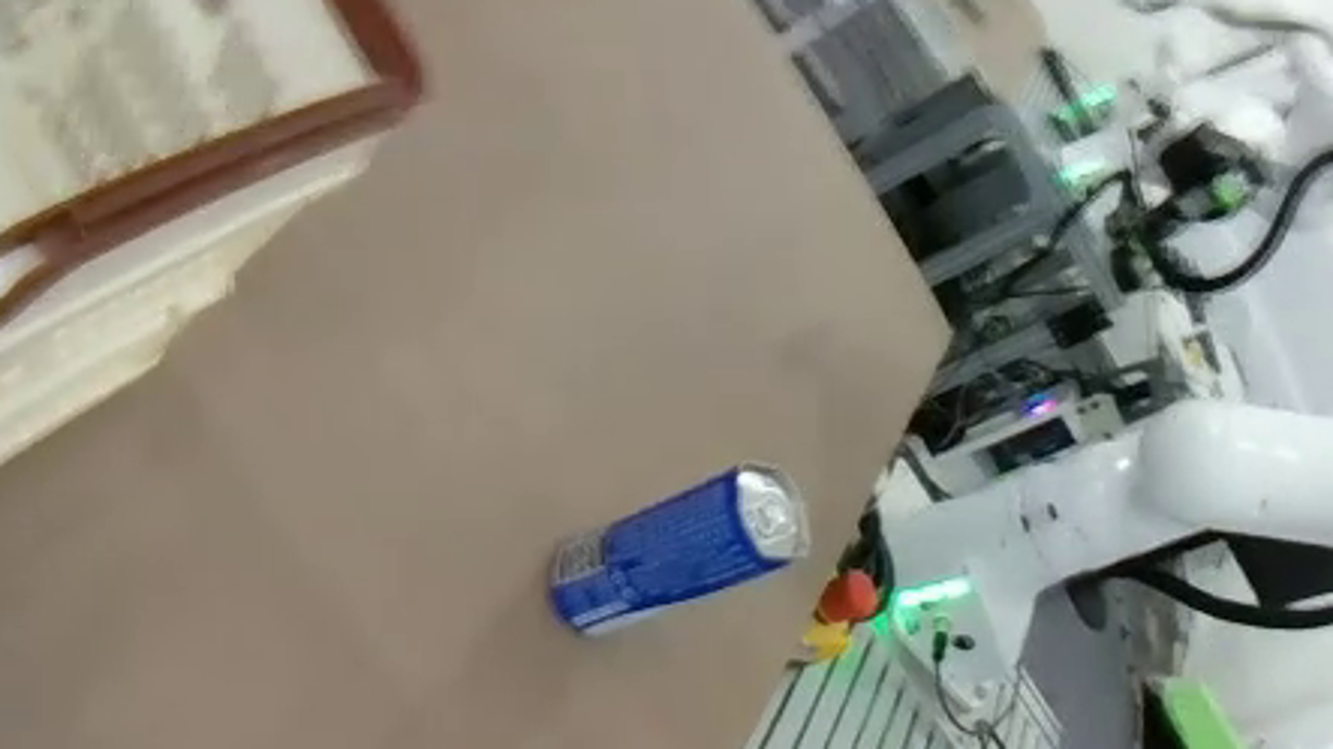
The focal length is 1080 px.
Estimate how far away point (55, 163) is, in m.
0.354
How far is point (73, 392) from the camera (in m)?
0.309
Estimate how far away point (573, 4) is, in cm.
73.5
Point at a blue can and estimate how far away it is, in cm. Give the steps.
Pixel: (678, 545)
Endpoints: (656, 504), (694, 599)
Size in the image = √((694 − 656)² + (599 − 504)²) = 102 px
Real size ≈ 4.7 cm
Distance from the camera = focal length × real size / size in the image = 1080 × 4.7 / 102 = 49.8 cm
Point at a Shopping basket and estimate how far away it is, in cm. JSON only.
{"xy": [115, 7], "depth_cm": 30.8}
